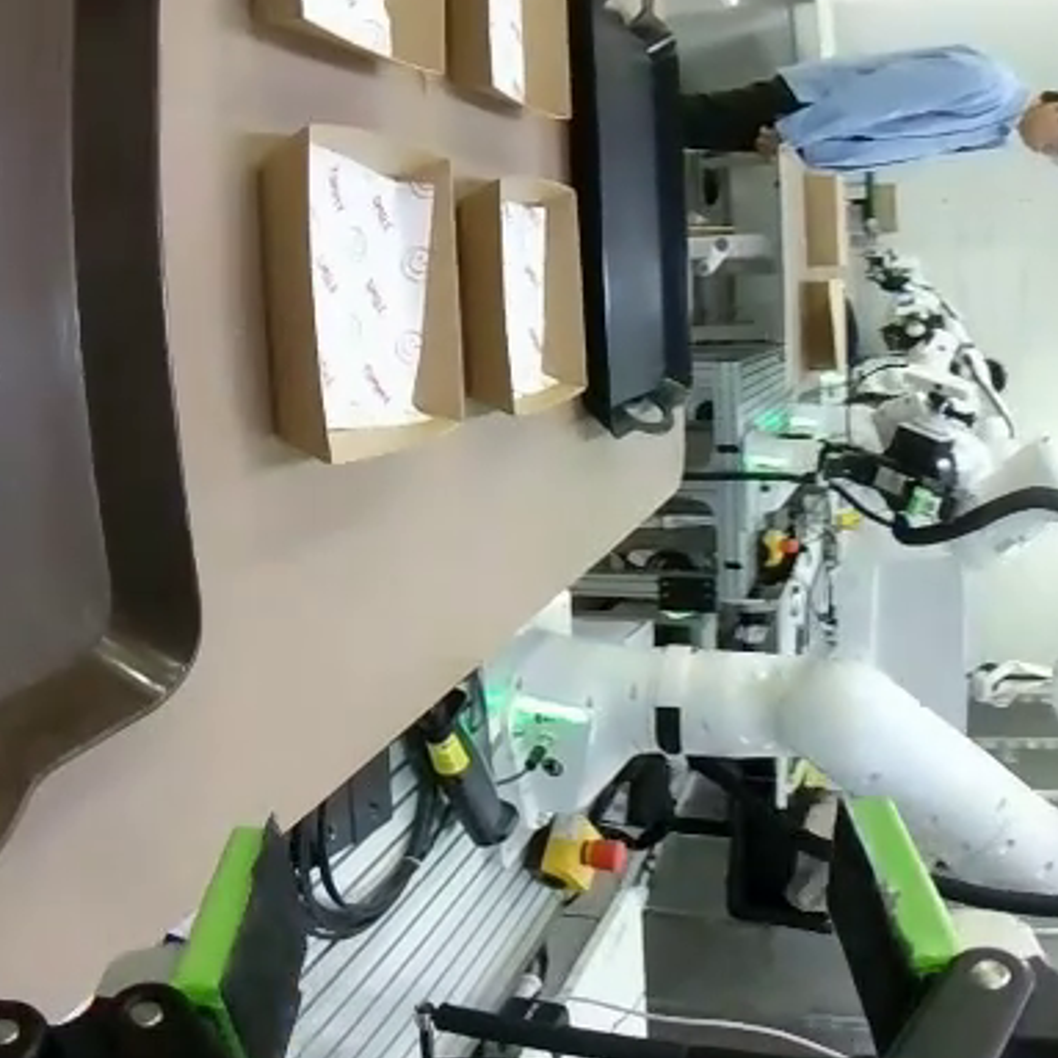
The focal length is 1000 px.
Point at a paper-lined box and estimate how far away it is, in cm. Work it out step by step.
Pixel: (354, 208)
Edge pixels: (354, 131), (371, 454)
Size in the image = sqrt((371 - 354)**2 + (454 - 131)**2) = 323 px
Physical size ~ 15.4 cm
Distance = focal length * physical size / size in the image = 1000 * 15.4 / 323 = 47.7 cm
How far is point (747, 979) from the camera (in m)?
4.230
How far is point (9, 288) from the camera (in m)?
0.275
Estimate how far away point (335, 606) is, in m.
0.470
